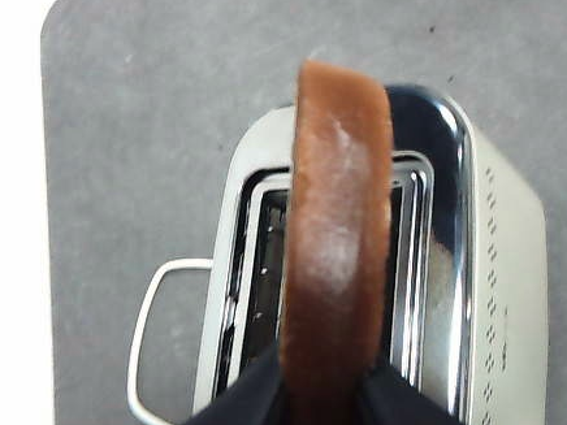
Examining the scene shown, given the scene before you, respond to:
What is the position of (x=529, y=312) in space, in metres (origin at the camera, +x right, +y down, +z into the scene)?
(0.148, 0.060, 0.346)

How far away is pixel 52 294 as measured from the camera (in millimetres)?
738

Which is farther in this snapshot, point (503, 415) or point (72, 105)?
point (72, 105)

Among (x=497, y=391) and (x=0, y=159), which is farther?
(x=0, y=159)

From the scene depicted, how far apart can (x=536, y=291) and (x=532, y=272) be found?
0.016 metres

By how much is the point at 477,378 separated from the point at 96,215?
1.844 feet

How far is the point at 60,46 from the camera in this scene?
86.9 cm

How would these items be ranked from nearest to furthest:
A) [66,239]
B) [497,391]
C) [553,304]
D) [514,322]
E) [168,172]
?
[497,391]
[514,322]
[553,304]
[168,172]
[66,239]

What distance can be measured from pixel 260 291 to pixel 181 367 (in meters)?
0.280

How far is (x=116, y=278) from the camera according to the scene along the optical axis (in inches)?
26.63

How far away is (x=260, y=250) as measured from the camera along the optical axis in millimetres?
349

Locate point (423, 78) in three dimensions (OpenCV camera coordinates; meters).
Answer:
(0.121, -0.116, 0.508)

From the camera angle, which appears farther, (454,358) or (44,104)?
(44,104)

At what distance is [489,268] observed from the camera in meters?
0.283

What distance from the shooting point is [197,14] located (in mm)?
708

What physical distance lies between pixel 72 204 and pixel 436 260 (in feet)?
1.945

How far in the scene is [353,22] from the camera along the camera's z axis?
56.7cm

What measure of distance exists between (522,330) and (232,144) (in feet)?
1.238

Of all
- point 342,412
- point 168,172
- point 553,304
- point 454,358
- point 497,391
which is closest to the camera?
point 342,412

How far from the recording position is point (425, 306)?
0.882 feet

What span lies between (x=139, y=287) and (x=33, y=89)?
379mm

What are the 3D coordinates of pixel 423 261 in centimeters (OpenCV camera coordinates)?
(6.6, 2.3, 27.4)

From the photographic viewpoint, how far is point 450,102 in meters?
0.292
